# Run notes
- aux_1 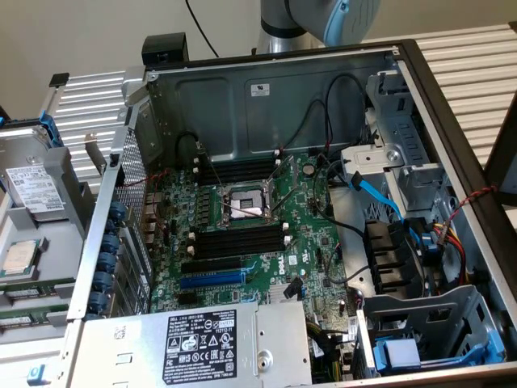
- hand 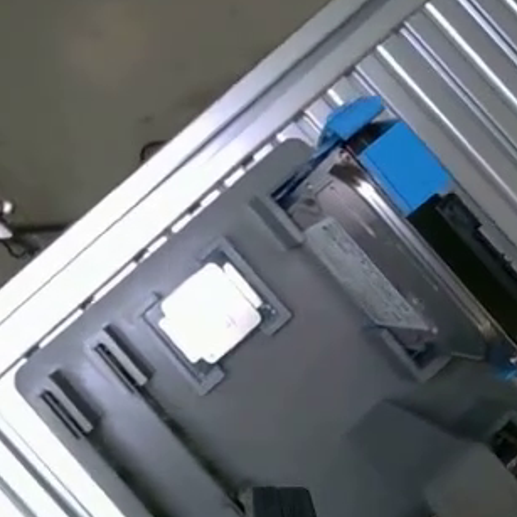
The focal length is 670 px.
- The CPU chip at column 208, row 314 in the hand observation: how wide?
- About 2.0 inches
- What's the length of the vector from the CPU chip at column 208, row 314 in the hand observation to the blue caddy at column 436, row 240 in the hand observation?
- About 6.1 inches
